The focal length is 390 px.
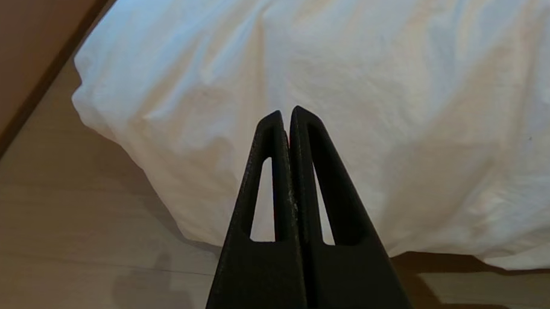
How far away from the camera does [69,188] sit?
1.06 meters

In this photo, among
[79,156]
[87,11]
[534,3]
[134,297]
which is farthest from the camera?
[87,11]

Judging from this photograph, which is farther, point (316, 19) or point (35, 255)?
point (35, 255)

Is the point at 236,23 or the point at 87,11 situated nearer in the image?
the point at 236,23

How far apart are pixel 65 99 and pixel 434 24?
3.974 ft

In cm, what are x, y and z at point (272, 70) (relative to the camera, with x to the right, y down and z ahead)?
(-0.3, -10.1, 47.1)

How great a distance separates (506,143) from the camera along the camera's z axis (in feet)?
1.49

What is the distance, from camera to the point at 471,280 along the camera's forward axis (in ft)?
2.83

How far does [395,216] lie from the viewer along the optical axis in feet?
1.61

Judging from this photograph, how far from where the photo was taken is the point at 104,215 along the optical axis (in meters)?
1.00

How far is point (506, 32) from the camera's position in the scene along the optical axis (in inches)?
16.94

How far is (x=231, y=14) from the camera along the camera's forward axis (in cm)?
48.1

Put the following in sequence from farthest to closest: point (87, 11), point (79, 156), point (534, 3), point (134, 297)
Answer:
point (87, 11)
point (79, 156)
point (134, 297)
point (534, 3)

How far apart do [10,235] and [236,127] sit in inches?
33.02

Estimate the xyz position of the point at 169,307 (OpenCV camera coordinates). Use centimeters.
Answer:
(-22.9, 33.5, 85.4)

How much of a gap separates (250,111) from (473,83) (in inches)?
9.93

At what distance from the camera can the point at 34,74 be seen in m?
1.27

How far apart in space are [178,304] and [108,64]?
554 millimetres

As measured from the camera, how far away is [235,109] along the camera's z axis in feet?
1.59

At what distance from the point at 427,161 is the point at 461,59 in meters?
0.12

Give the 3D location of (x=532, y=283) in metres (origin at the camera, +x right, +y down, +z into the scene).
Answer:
(0.542, 0.271, 0.856)

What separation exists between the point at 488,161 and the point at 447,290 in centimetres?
49.5

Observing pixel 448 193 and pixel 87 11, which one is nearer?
pixel 448 193
